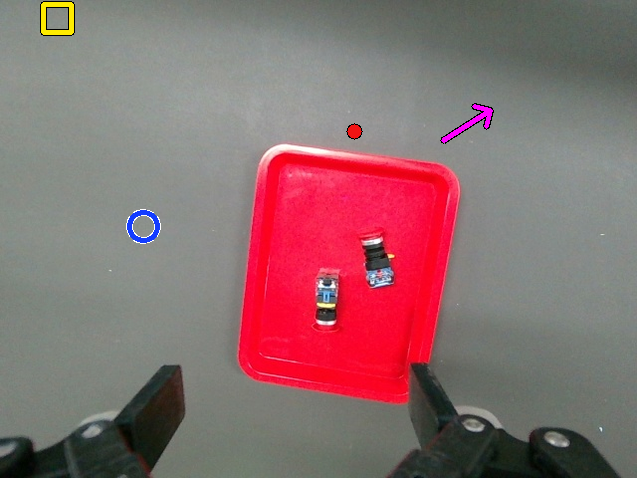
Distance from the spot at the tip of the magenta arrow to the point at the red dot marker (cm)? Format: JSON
{"value_cm": 18.2}
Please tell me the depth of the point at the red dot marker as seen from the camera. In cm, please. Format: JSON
{"value_cm": 52.2}
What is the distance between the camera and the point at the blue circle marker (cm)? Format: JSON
{"value_cm": 56.0}
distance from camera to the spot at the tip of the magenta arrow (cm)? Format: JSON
{"value_cm": 50.5}
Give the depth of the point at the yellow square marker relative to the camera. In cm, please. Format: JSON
{"value_cm": 53.0}
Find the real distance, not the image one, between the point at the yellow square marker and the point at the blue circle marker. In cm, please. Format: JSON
{"value_cm": 30.7}
